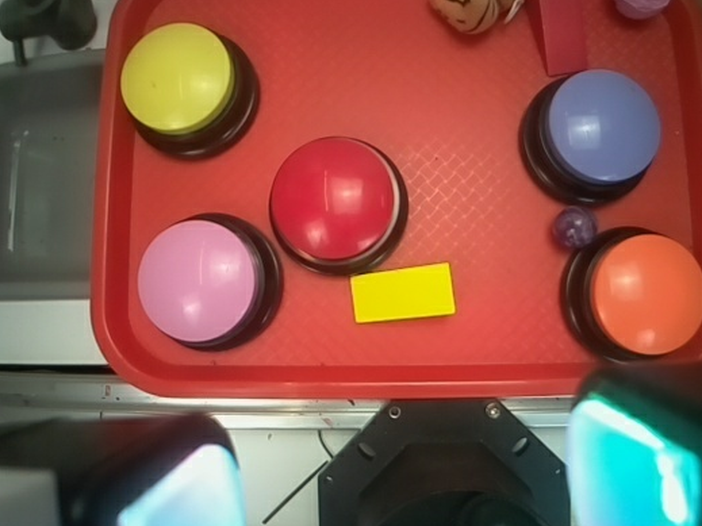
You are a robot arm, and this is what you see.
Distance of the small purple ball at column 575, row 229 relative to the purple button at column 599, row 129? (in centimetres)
Estimated: 6.2 centimetres.
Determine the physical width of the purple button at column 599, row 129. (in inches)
2.9 inches, roughly.
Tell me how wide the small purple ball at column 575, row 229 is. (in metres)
Maybe 0.027 metres.
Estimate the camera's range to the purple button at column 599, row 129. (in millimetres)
It's 263 millimetres away.
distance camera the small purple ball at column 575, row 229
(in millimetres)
270 millimetres or so.
